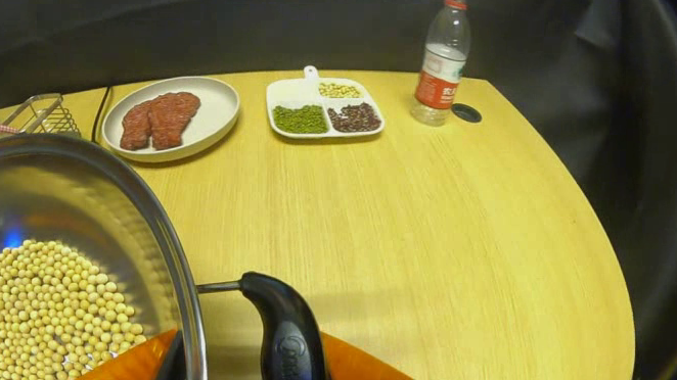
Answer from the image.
point column 158, row 149 distance from viewpoint: 37 cm
point column 196, row 164 depth value: 38 cm
closest between point column 320, row 273 and point column 108, row 227: point column 108, row 227
farther of point column 376, row 337 and point column 15, row 344: point column 376, row 337
measured depth of point column 18, row 165: 13 cm
3D distance between point column 18, row 165 and point column 320, row 273: 27 cm
